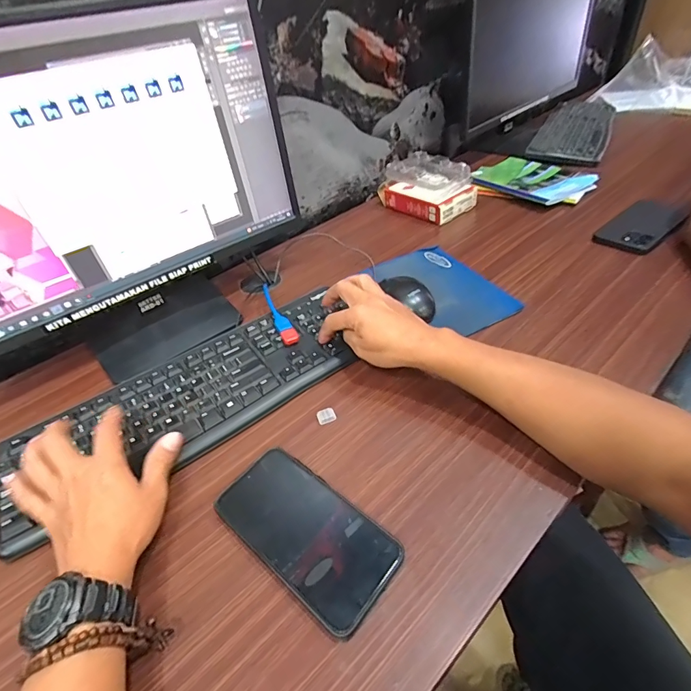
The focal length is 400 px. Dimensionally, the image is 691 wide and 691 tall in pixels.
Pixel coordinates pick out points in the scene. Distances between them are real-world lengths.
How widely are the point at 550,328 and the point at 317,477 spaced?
1.099 feet

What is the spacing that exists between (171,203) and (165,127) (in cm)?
8.5

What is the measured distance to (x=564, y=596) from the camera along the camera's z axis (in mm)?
517

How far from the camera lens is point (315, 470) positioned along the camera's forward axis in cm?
38.7

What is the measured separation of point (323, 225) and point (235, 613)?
64.5cm

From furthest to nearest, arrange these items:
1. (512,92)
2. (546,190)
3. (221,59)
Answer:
(512,92)
(546,190)
(221,59)

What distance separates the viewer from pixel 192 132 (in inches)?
19.28

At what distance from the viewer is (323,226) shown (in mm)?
780

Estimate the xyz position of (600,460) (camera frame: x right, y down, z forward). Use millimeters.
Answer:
(207, 93, 328)

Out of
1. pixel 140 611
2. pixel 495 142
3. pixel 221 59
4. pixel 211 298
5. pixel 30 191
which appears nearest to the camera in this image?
pixel 140 611

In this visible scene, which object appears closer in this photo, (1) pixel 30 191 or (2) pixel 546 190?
(1) pixel 30 191

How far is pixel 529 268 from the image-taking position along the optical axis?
60.2cm

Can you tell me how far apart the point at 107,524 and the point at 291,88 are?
67.4cm

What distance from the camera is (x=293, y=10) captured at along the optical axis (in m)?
0.621

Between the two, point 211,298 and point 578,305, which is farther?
point 211,298

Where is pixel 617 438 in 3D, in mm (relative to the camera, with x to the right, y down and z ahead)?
(212, 73, 316)

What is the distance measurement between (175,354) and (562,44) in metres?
1.223

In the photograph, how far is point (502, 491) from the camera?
0.350 meters

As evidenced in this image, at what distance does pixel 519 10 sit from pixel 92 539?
139.1cm

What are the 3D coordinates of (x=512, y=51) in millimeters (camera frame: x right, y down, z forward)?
(451, -793, 1090)

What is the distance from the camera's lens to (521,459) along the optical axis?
37.5cm

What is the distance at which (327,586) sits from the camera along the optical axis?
12.06 inches

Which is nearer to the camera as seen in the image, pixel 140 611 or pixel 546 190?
pixel 140 611
